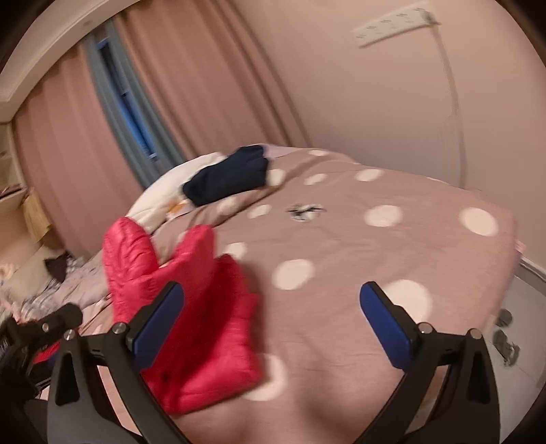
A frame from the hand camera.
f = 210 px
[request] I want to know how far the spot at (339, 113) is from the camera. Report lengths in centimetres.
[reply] 109 centimetres
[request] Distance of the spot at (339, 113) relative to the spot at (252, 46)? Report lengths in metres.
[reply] 0.95 metres
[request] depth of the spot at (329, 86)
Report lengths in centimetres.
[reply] 100 centimetres
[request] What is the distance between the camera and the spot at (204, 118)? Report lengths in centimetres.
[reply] 132 centimetres
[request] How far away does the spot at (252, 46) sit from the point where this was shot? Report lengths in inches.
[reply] 48 inches
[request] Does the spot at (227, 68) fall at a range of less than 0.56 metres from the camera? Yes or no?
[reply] no
